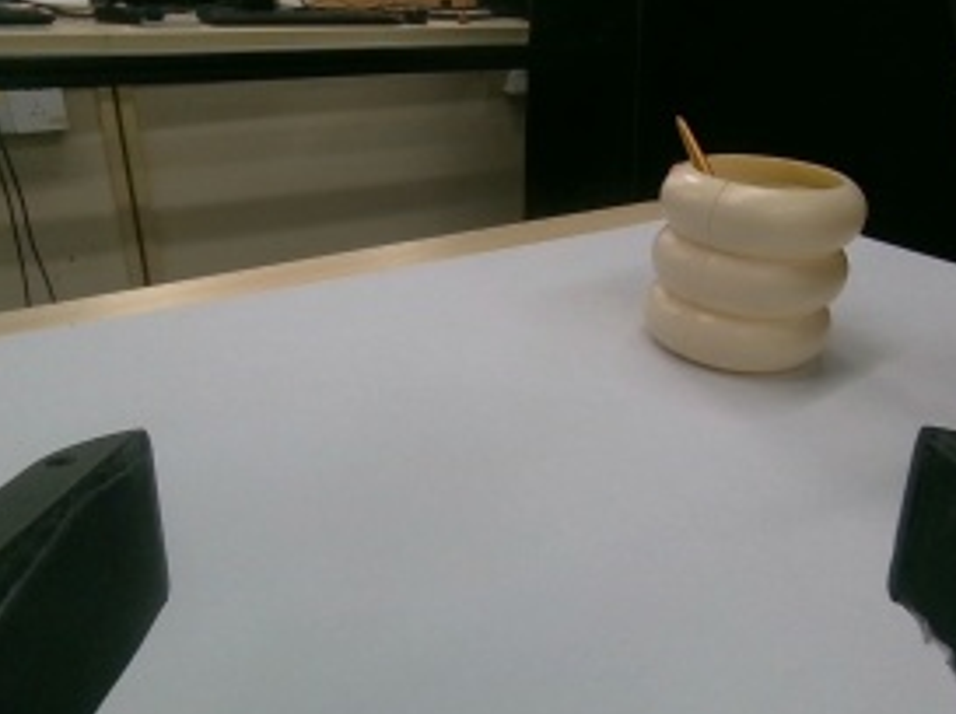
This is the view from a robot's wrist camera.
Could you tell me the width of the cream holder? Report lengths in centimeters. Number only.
9.9

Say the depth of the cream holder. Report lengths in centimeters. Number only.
36.4

